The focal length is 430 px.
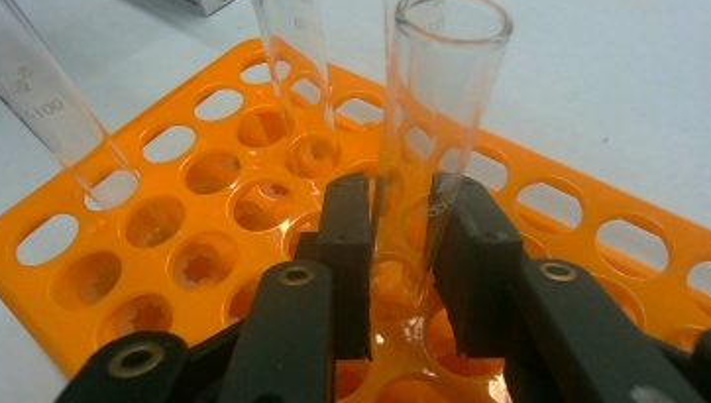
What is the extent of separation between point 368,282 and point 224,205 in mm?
63

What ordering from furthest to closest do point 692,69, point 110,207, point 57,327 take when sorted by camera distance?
point 692,69
point 110,207
point 57,327

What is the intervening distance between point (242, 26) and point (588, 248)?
23.9 cm

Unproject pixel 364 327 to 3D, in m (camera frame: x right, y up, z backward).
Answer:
(0.002, -0.023, -0.079)

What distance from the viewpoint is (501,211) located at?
0.274 ft

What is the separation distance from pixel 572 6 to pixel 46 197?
276 millimetres

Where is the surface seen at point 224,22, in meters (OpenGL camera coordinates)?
(-0.081, 0.112, -0.272)

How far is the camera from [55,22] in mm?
291

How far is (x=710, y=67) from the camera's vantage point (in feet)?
0.682

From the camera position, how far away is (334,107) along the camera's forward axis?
14.8 cm

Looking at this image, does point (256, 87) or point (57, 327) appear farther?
point (256, 87)

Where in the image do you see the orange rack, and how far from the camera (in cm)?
(75, 274), 11.9 cm

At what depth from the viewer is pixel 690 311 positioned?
94mm

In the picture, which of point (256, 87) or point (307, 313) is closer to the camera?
point (307, 313)

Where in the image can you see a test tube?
(437, 126)

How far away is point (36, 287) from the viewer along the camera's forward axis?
11.5 centimetres

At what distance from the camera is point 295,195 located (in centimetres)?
12.5

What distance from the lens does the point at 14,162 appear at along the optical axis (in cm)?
21.7

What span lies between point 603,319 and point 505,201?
6.0 centimetres
